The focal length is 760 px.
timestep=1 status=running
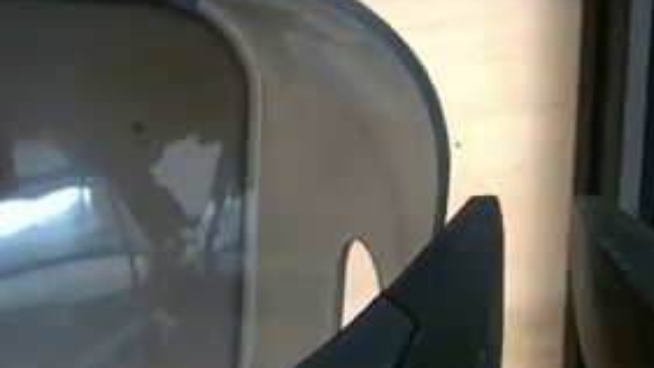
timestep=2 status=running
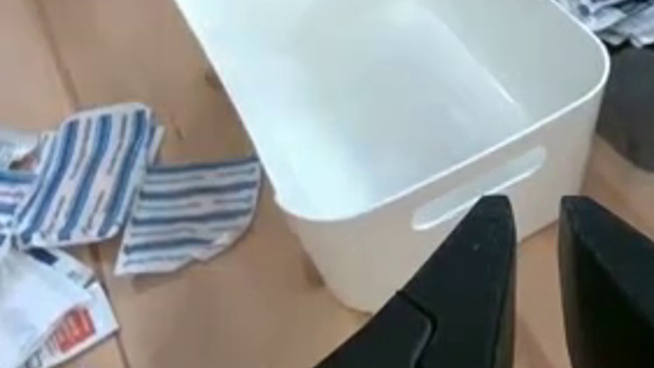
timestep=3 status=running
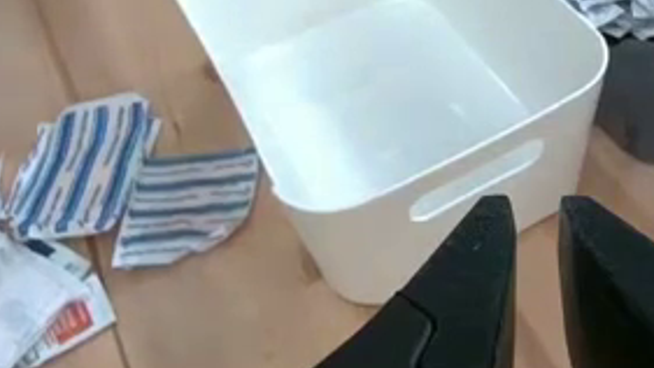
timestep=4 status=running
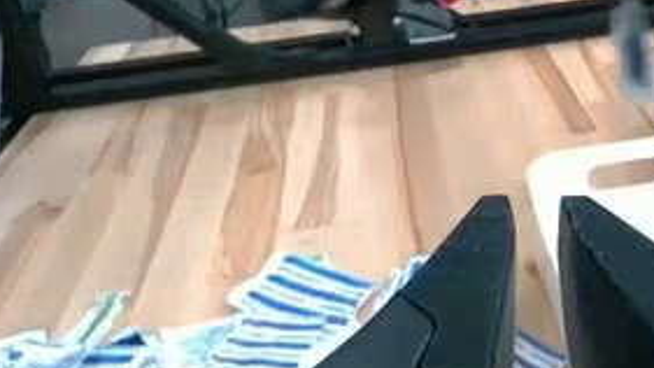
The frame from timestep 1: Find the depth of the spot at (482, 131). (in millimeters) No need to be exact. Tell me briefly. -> 189 millimeters.
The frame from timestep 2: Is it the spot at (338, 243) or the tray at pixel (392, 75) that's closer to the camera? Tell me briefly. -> The spot at (338, 243), I think.
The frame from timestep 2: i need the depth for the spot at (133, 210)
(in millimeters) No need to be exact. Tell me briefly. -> Close to 383 millimeters.
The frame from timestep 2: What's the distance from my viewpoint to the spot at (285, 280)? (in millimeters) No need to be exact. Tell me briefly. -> Somewhere near 342 millimeters.
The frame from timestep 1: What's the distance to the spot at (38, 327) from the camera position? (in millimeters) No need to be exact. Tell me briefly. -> Roughly 172 millimeters.
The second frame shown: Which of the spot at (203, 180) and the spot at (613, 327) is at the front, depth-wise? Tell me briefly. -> the spot at (613, 327)
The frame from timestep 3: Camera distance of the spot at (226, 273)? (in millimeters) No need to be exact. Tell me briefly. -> Somewhere near 347 millimeters.
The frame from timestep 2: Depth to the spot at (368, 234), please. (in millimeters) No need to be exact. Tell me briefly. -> Its depth is about 265 millimeters.
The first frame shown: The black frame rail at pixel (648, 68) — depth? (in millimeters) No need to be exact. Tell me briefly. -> Roughly 178 millimeters from the viewpoint.
